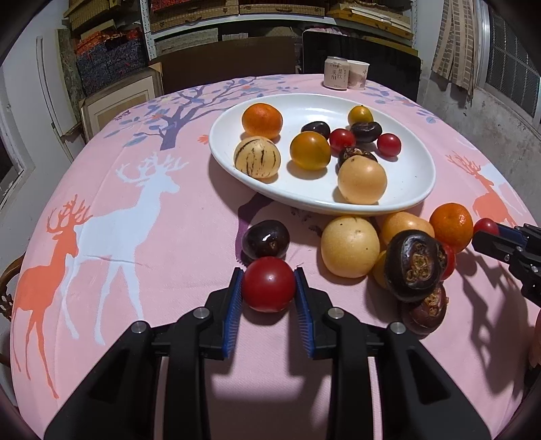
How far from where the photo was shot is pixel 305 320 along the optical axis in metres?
0.080

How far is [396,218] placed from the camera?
0.418 ft

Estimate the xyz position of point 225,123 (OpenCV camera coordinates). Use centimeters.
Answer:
(-5.1, -12.0, 22.6)

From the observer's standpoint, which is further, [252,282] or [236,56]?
[236,56]

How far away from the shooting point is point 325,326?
0.073 metres

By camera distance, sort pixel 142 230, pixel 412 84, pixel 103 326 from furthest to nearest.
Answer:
pixel 412 84, pixel 142 230, pixel 103 326

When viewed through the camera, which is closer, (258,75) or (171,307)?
(171,307)

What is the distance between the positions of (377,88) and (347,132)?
478mm

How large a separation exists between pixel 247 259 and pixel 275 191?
5.3 cm

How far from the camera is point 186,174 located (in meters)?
0.213

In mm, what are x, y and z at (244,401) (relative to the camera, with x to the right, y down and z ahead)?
(-13, 101, 85)

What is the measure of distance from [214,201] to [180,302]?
9.6 centimetres

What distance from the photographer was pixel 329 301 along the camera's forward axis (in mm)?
88

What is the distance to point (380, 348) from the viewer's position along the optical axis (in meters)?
0.062

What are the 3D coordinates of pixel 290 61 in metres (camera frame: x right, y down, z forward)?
(0.143, -1.015, 1.010)

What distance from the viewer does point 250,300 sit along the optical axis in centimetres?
10.5

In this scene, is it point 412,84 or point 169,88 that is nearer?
point 169,88

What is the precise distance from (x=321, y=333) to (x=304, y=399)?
60 millimetres

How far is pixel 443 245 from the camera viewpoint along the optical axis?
11.8 centimetres

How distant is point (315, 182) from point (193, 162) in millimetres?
142

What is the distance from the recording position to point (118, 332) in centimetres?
10.4

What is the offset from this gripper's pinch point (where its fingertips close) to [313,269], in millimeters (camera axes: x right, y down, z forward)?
(33, -2, 11)

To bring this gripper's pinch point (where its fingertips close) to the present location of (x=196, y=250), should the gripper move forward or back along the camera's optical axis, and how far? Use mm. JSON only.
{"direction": "forward", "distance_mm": 22}

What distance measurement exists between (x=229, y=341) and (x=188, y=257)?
9.2cm

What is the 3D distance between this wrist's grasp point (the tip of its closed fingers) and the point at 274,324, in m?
0.031

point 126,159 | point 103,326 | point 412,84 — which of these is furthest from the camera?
point 412,84

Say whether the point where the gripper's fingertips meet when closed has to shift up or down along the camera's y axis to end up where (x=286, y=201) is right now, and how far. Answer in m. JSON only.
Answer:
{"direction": "up", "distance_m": 0.050}
